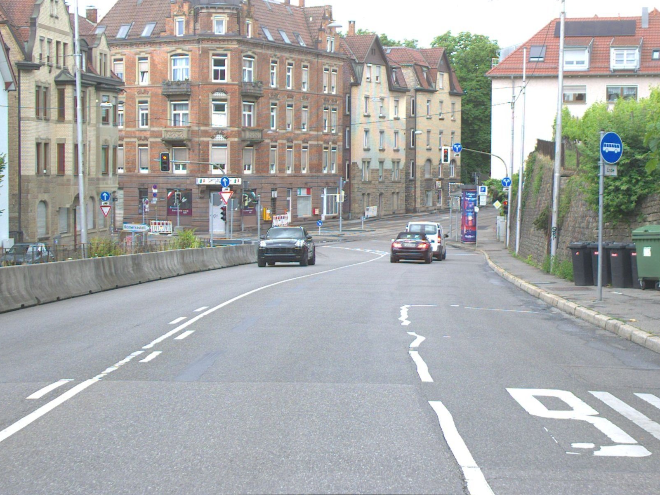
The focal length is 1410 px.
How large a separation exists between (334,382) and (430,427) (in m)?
2.78

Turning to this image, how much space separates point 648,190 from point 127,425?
82.1 feet

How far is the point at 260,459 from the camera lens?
351 inches

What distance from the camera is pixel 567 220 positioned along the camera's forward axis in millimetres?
43479

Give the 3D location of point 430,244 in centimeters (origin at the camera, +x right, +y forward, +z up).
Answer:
(440, 6215, 12)

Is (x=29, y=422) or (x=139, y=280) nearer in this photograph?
(x=29, y=422)

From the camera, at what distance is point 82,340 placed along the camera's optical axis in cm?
1845

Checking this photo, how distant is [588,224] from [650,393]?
26.6m

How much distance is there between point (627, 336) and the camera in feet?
67.3

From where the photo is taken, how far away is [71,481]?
8.21m

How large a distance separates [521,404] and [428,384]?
146 cm

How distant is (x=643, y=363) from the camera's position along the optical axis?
16.4 meters

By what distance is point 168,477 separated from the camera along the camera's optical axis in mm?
8221

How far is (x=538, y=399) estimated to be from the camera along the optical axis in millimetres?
12400

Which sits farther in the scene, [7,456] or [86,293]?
[86,293]

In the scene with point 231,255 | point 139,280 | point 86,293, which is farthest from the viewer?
point 231,255

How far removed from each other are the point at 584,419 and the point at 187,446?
3370 mm

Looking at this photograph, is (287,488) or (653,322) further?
(653,322)

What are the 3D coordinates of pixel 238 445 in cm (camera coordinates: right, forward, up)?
(-62, 960, -133)

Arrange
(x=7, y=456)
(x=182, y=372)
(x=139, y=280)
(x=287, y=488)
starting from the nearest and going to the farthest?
(x=287, y=488) < (x=7, y=456) < (x=182, y=372) < (x=139, y=280)

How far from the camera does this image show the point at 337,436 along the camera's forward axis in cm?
1000

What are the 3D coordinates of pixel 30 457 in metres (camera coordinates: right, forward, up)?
(-1.91, 9.01, -1.33)

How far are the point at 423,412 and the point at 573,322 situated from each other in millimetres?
12617
